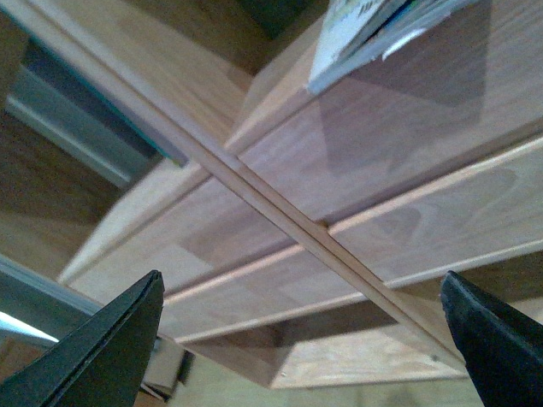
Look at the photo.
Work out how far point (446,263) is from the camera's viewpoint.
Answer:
Roughly 43.3 cm from the viewpoint.
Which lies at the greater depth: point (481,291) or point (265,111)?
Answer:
Point (265,111) is the farther one.
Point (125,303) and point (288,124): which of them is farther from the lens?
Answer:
It would be point (288,124).
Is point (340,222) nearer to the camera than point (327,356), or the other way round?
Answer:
Point (340,222).
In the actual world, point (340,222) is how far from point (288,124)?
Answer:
roughly 16.0 cm
